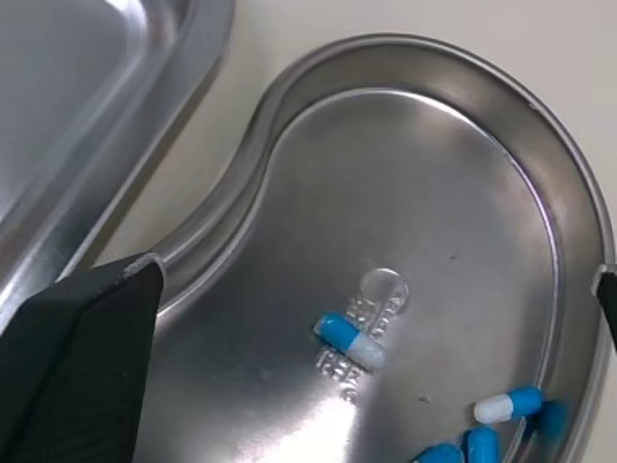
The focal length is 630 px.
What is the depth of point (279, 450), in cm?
15.7
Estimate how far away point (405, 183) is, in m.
0.196
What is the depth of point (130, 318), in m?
0.086
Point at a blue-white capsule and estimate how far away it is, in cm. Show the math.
Position in the image: (336, 329)
Opposite edges: (321, 319), (382, 365)
Size in the image = √((382 − 321)² + (365 − 319)²) = 76 px
Actual size ≈ 2.1 cm
Depth = focal length × actual size ÷ size in the image = 630 × 2.1 ÷ 76 = 17.4 cm
